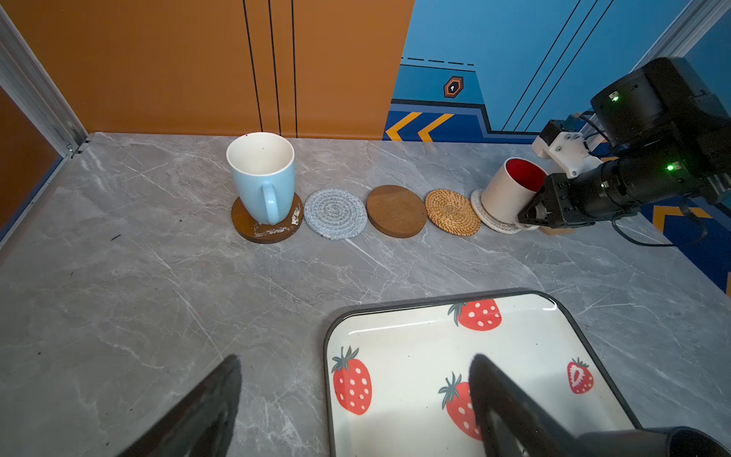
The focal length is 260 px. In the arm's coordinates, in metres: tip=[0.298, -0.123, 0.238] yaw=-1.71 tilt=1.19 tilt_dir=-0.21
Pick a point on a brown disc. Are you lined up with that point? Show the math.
Brown disc: pixel (397, 210)
Spot straight below the gripper: (318, 430)
Error right in the image ≈ 0.112 m
Error up in the image ≈ 0.288 m
Image right, in the arm's axes = (cos(yaw), sin(yaw)) = (cos(-1.71), sin(-1.71)) = (-0.139, -0.990)
Image up, in the arm's axes = (-sin(yaw), cos(yaw)) = (0.990, -0.139)
Move = error right · image right + error up · image up = 0.112 · (-0.139, -0.990) + 0.288 · (0.990, -0.139) = (0.270, -0.151) m
Target = tip + move = (0.298, -0.123) + (0.270, -0.151) = (0.568, -0.274) m
Length of the move = √(0.270² + (-0.151)²) = 0.309 m
Lined up (within 0.02 m)? 0.309 ≥ 0.02, so no
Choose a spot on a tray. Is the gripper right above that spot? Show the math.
Tray: pixel (399, 351)
Spot straight below the gripper: (318, 430)
Error right in the image ≈ 0.094 m
Error up in the image ≈ 0.073 m
Image right, in the arm's axes = (cos(yaw), sin(yaw)) = (cos(-1.71), sin(-1.71)) = (-0.139, -0.990)
Image up, in the arm's axes = (-sin(yaw), cos(yaw)) = (0.990, -0.139)
Move = error right · image right + error up · image up = 0.094 · (-0.139, -0.990) + 0.073 · (0.990, -0.139) = (0.059, -0.103) m
Target = tip + move = (0.298, -0.123) + (0.059, -0.103) = (0.357, -0.226) m
Length of the move = √(0.059² + (-0.103)²) = 0.119 m
Lined up (within 0.02 m)? 0.119 ≥ 0.02, so no
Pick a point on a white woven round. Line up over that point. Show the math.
White woven round: pixel (336, 216)
Spot straight below the gripper: (318, 430)
Error right in the image ≈ 0.006 m
Error up in the image ≈ 0.266 m
Image right, in the arm's axes = (cos(yaw), sin(yaw)) = (cos(-1.71), sin(-1.71)) = (-0.139, -0.990)
Image up, in the arm's axes = (-sin(yaw), cos(yaw)) = (0.990, -0.139)
Move = error right · image right + error up · image up = 0.006 · (-0.139, -0.990) + 0.266 · (0.990, -0.139) = (0.263, -0.043) m
Target = tip + move = (0.298, -0.123) + (0.263, -0.043) = (0.561, -0.166) m
Length of the move = √(0.263² + (-0.043)²) = 0.266 m
Already lined up (within 0.02 m)? 0.266 ≥ 0.02, so no
